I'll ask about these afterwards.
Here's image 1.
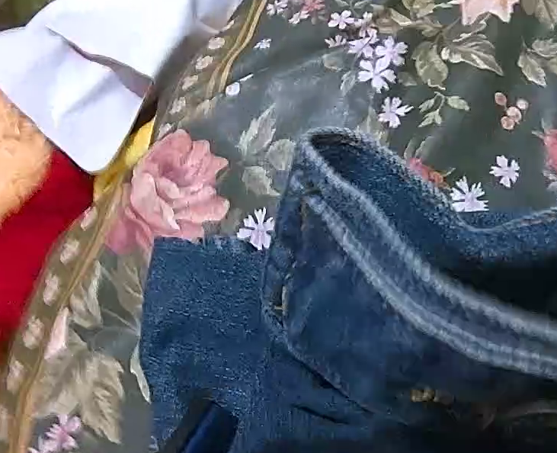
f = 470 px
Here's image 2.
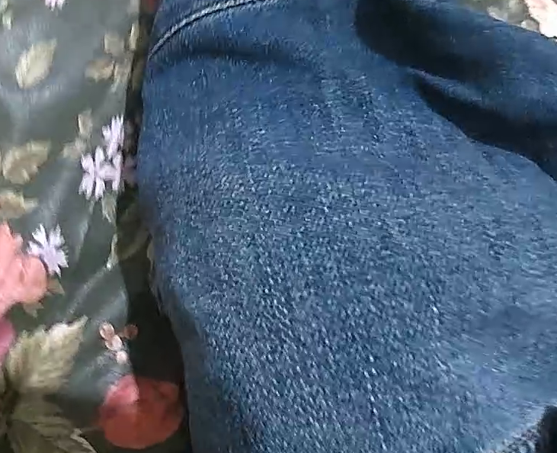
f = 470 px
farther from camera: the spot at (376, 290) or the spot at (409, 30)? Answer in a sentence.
That's the spot at (409, 30).
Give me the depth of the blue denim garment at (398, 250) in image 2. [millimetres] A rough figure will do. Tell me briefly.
102 millimeters, roughly.
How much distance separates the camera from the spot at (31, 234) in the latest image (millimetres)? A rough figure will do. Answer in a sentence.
It's roughly 140 millimeters from the lens.
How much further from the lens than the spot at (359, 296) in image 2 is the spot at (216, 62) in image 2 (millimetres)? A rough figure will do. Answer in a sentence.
Depth difference is 33 millimeters.
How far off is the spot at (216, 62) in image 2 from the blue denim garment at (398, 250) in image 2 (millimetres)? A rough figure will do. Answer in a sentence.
That's roughly 75 millimeters.
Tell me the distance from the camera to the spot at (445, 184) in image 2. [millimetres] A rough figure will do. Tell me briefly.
Roughly 115 millimeters.
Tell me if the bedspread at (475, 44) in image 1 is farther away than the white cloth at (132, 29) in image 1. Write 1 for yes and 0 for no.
0
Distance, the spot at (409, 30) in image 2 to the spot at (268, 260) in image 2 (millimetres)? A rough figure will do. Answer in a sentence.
My estimate is 82 millimeters.
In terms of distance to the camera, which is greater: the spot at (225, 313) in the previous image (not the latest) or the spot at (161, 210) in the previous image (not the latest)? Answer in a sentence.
My answer is the spot at (161, 210) in the previous image (not the latest).
